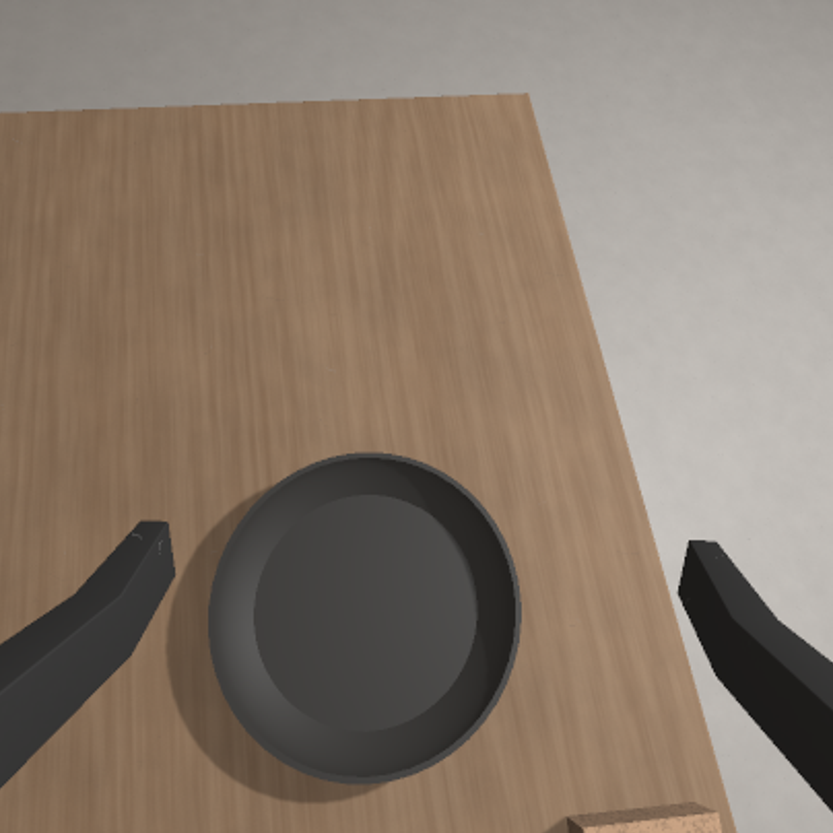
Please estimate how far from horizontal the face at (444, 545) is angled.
~1 deg
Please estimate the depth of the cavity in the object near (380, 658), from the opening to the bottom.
~0.019m
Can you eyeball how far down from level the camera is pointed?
~71 deg
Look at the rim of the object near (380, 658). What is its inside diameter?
~0.160m
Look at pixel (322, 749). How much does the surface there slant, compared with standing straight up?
~45 deg
